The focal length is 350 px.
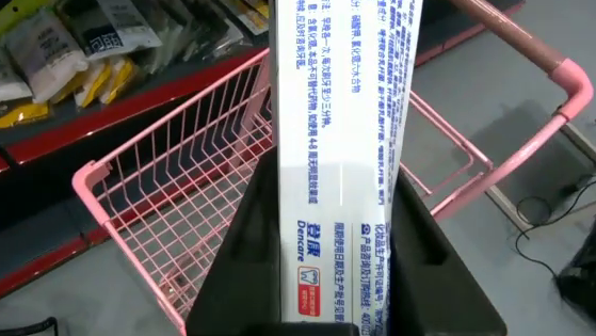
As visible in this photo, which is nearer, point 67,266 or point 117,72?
point 117,72

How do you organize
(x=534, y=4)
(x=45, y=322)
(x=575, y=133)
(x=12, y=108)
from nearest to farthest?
1. (x=12, y=108)
2. (x=45, y=322)
3. (x=575, y=133)
4. (x=534, y=4)

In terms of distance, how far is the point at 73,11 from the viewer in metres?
0.71

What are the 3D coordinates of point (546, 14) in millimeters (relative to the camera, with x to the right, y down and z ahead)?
(1576, -979, 2272)

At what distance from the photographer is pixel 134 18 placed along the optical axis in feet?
2.41

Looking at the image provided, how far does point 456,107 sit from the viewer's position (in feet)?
5.64

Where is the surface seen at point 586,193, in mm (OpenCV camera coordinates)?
(1259, 112, 1553)

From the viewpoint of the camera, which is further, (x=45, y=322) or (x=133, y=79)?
(x=45, y=322)

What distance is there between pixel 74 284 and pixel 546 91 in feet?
7.61

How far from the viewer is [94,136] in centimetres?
75.0

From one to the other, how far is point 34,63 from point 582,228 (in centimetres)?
190.5

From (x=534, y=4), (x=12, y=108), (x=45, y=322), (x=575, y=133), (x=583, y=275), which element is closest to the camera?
(x=12, y=108)

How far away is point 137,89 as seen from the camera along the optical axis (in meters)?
0.76

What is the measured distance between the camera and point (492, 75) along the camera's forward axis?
1888 millimetres

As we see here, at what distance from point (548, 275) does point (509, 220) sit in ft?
0.77

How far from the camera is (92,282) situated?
99.5cm

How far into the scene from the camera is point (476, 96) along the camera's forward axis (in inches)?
70.30

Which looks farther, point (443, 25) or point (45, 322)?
point (443, 25)

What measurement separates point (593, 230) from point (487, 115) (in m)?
0.65

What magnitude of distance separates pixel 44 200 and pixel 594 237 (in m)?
1.94

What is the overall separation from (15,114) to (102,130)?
14.9 cm

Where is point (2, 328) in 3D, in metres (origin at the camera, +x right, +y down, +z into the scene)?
(-0.765, 0.414, 0.894)

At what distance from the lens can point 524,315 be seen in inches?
48.48
